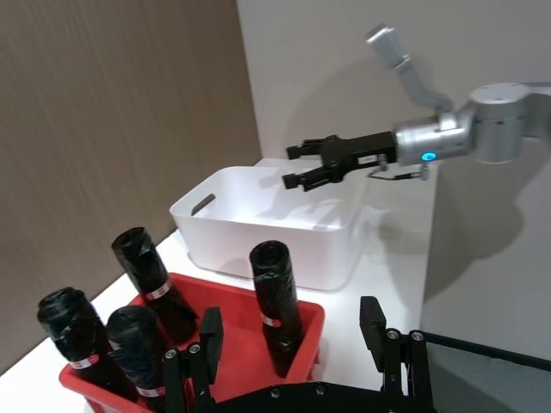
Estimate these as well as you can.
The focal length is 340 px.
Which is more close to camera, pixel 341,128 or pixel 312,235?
pixel 312,235
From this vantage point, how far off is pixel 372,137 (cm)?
44.5
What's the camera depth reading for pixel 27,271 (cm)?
46.4
